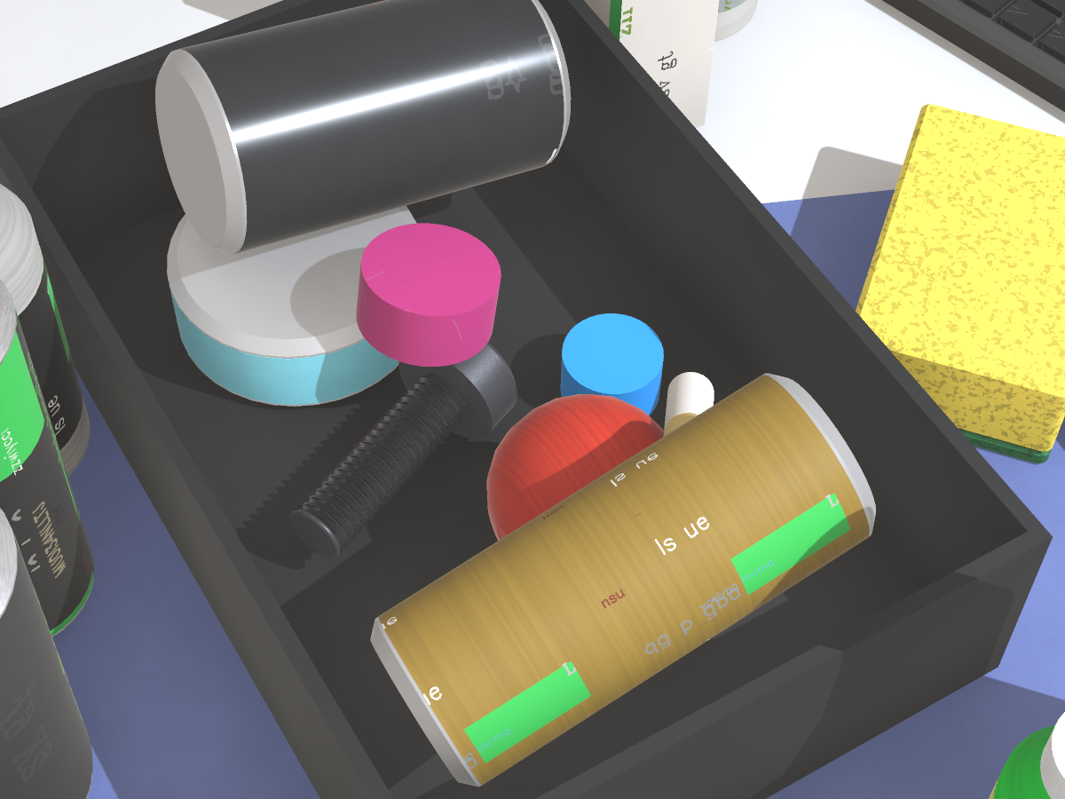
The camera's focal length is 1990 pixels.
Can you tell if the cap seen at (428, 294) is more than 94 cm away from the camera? no
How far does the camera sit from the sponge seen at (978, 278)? about 65.2 cm
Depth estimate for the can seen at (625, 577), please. about 51.5 cm
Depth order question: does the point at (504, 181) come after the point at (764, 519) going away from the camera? yes
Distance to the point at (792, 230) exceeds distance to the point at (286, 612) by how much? about 9.9 cm
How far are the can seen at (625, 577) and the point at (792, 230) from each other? about 23.8 cm
